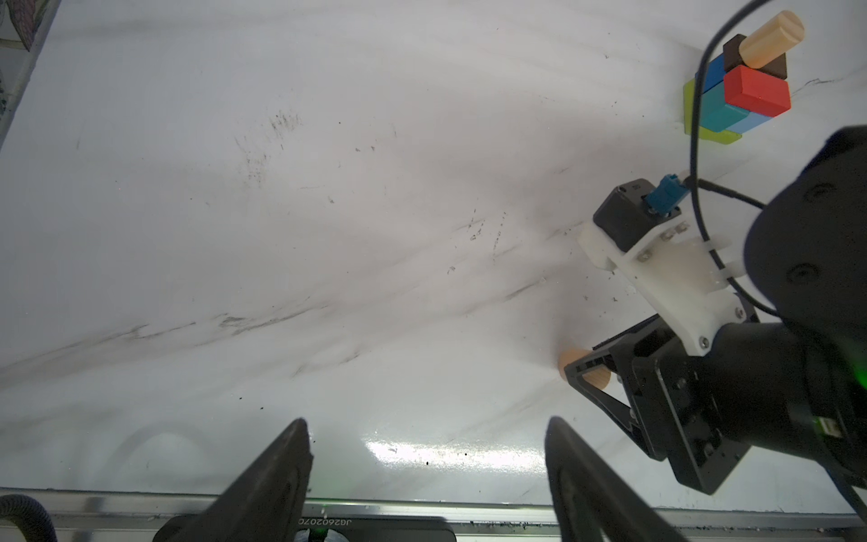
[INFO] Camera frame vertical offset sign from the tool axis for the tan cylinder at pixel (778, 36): Up
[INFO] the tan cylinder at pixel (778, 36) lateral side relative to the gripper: Right
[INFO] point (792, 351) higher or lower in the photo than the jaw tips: Higher
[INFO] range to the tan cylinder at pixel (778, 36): 27.1 centimetres
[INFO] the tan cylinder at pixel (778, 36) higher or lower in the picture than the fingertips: Higher
